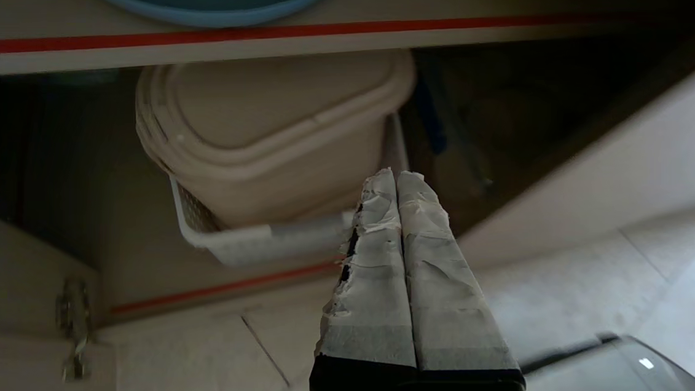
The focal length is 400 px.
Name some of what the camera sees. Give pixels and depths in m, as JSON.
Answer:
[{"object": "bin", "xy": [263, 137], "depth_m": 0.336}]

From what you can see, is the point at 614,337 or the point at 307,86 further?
the point at 614,337

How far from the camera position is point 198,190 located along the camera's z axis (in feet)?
1.199

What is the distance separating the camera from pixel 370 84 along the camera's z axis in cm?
36.5

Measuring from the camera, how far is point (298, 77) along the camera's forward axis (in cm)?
35.6

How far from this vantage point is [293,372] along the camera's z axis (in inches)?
24.67

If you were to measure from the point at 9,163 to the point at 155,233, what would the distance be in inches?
8.70

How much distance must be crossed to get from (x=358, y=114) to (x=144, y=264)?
1.286 ft

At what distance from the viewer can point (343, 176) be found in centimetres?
44.9

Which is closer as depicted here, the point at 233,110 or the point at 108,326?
the point at 233,110

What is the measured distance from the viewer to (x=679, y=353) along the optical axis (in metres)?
0.761

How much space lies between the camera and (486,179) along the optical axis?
479 millimetres

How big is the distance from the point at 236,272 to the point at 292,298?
3.47 inches

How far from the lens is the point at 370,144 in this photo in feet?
1.380

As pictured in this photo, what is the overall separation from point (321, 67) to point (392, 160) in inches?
6.69

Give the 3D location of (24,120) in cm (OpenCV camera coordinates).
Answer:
(-47.8, -11.1, 60.9)

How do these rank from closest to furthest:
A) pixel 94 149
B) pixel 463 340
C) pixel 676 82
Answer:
pixel 463 340 < pixel 676 82 < pixel 94 149

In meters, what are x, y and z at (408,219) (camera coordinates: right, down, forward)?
(0.016, 0.006, 0.102)
